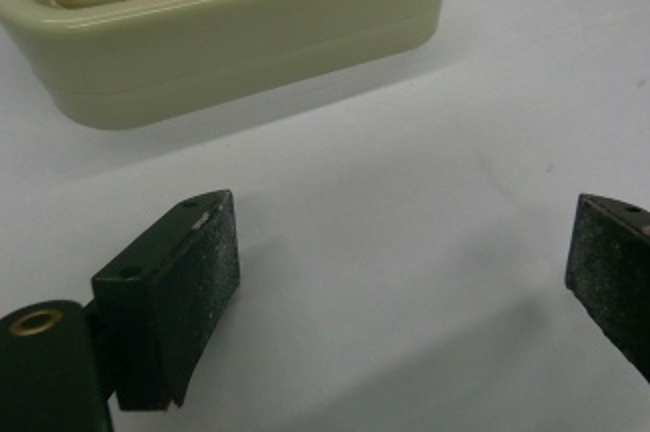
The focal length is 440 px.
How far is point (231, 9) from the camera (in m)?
0.103
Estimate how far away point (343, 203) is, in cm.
11.5
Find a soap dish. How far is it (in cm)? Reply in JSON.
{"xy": [143, 59], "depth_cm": 10.4}
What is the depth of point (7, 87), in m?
0.122
